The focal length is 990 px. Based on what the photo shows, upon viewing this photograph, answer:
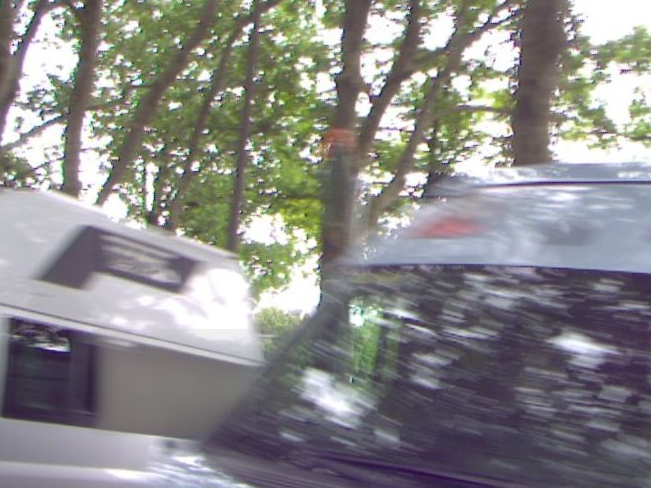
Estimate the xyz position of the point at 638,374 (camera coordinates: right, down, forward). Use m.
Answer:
(2.13, 0.84, 6.50)

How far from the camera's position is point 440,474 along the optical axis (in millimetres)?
2481

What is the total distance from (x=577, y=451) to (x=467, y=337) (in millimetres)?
960

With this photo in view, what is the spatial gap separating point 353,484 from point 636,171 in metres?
1.75

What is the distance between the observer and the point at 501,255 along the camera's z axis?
3.30 metres

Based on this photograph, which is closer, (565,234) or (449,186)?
(565,234)

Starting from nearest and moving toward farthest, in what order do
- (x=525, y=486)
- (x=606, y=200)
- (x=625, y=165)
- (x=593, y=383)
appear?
(x=525, y=486)
(x=606, y=200)
(x=625, y=165)
(x=593, y=383)

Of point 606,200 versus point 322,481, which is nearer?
point 322,481

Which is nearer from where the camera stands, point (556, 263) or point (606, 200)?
point (556, 263)

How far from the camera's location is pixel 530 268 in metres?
3.24

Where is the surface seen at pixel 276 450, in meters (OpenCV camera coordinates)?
(-0.14, 0.59, 2.92)

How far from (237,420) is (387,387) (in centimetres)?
107

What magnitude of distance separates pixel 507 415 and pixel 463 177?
101 cm

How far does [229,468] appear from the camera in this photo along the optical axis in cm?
281

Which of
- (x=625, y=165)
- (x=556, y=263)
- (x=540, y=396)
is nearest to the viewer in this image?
(x=556, y=263)

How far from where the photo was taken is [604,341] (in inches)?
226

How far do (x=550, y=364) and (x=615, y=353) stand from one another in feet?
6.71

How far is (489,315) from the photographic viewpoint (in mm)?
4692

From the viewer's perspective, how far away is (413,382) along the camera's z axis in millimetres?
4130

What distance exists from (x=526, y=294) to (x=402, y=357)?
1.11 metres

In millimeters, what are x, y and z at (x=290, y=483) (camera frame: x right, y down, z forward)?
(-93, 619, 2625)

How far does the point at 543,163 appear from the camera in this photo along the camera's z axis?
4.08 meters

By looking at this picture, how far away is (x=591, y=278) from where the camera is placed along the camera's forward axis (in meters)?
3.04
